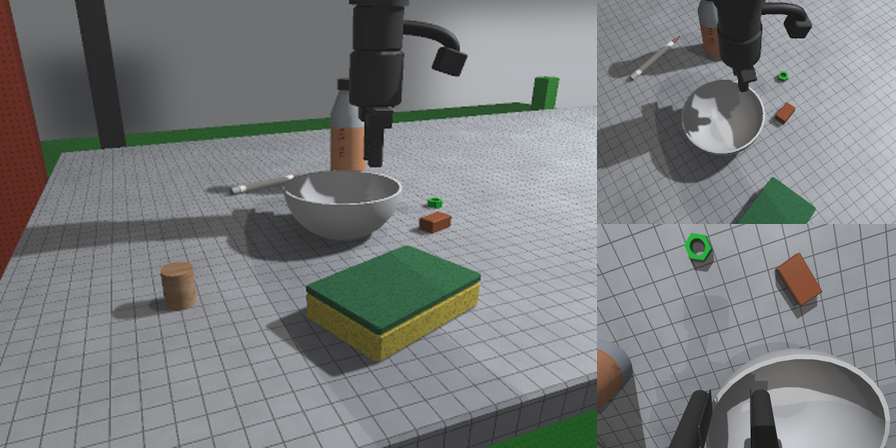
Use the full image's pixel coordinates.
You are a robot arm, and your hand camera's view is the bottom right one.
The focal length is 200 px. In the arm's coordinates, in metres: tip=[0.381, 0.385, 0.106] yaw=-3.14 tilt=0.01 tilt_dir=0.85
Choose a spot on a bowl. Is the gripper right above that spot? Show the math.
Bowl: at (802, 403)
Going straight down, the gripper lands at: (733, 378)
Error right in the picture ≈ 0.059 m
Error up in the picture ≈ -0.048 m
Picture right, in the arm's axes = (cos(yaw), sin(yaw)) = (cos(-3.14), sin(-3.14)) = (-1.000, -0.002)
Picture up, in the arm's axes = (-sin(yaw), cos(yaw)) = (0.002, -1.000)
Move = error right × picture right + error up × picture up = 0.059 × (-1.000, -0.002) + (-0.048) × (0.002, -1.000) = (-0.059, 0.048) m
Target = tip + move = (0.381, 0.385) + (-0.059, 0.048) = (0.322, 0.433) m
Distance to move = √((-0.059)² + 0.048²) = 0.076 m
Lined up (within 0.02 m)? 0.076 ≥ 0.02, so no
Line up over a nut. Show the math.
Nut: at (690, 245)
Going straight down, the gripper lands at: (733, 378)
Error right in the picture ≈ -0.029 m
Error up in the picture ≈ 0.085 m
Picture right, in the arm's axes = (cos(yaw), sin(yaw)) = (cos(-3.14), sin(-3.14)) = (-1.000, -0.002)
Picture up, in the arm's axes = (-sin(yaw), cos(yaw)) = (0.002, -1.000)
Move = error right × picture right + error up × picture up = -0.029 × (-1.000, -0.002) + 0.085 × (0.002, -1.000) = (0.029, -0.085) m
Target = tip + move = (0.381, 0.385) + (0.029, -0.085) = (0.410, 0.300) m
Distance to move = √(0.029² + (-0.085)²) = 0.090 m
Already lined up (within 0.02 m)? 0.090 ≥ 0.02, so no
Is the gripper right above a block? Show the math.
Block: at (799, 279)
Going straight down, the gripper lands at: (733, 378)
Error right in the picture ≈ 0.046 m
Error up in the picture ≈ 0.062 m
Picture right, in the arm's axes = (cos(yaw), sin(yaw)) = (cos(-3.14), sin(-3.14)) = (-1.000, -0.002)
Picture up, in the arm's axes = (-sin(yaw), cos(yaw)) = (0.002, -1.000)
Move = error right × picture right + error up × picture up = 0.046 × (-1.000, -0.002) + 0.062 × (0.002, -1.000) = (-0.046, -0.062) m
Target = tip + move = (0.381, 0.385) + (-0.046, -0.062) = (0.335, 0.323) m
Distance to move = √((-0.046)² + (-0.062)²) = 0.077 m
Lined up (within 0.02 m)? 0.077 ≥ 0.02, so no
